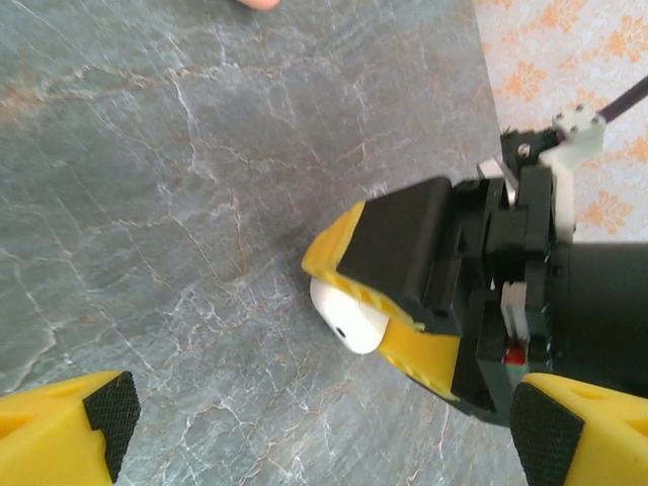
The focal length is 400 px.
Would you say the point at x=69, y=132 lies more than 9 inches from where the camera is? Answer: Nope.
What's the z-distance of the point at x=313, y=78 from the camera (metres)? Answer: Around 0.246 metres.
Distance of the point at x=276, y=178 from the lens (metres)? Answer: Around 0.207 metres.
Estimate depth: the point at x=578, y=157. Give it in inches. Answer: Around 7.3 inches.
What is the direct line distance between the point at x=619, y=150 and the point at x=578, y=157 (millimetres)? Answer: Around 441 millimetres.
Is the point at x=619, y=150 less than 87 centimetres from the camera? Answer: Yep.
